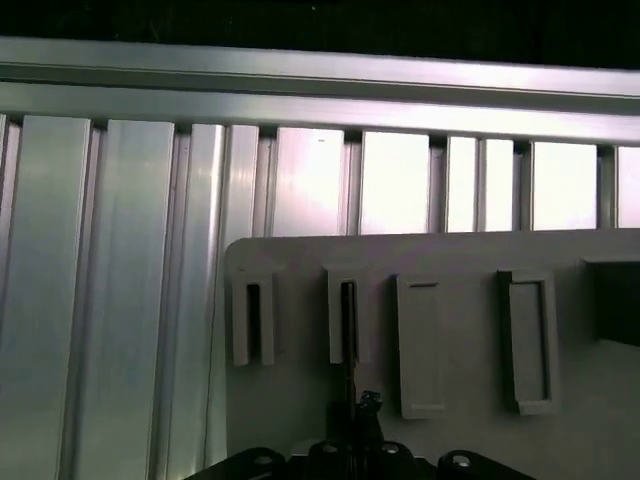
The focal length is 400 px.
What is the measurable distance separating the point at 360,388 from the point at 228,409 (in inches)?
2.28

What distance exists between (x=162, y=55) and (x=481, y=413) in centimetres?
21.5

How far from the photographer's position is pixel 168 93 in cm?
18.2

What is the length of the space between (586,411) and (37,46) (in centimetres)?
29.7

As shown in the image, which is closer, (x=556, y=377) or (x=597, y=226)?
(x=556, y=377)

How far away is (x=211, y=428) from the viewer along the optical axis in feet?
0.571

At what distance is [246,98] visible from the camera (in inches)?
7.18

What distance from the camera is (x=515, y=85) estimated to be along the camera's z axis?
0.184 m

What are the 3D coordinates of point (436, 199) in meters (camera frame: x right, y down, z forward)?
(0.054, -0.021, 0.183)

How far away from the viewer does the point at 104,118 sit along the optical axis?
0.181m

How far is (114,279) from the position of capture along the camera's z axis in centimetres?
17.6

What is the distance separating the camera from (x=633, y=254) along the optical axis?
178mm

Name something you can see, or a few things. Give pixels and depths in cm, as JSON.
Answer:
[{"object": "ram", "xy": [349, 335], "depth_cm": 15.1}, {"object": "holder", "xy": [460, 260], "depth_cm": 17.3}]

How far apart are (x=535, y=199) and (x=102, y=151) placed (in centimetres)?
20.1

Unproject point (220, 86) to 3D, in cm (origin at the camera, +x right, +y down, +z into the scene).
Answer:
(-4.6, -7.3, 18.3)

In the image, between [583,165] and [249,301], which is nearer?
[249,301]

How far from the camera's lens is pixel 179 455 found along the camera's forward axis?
0.173 metres
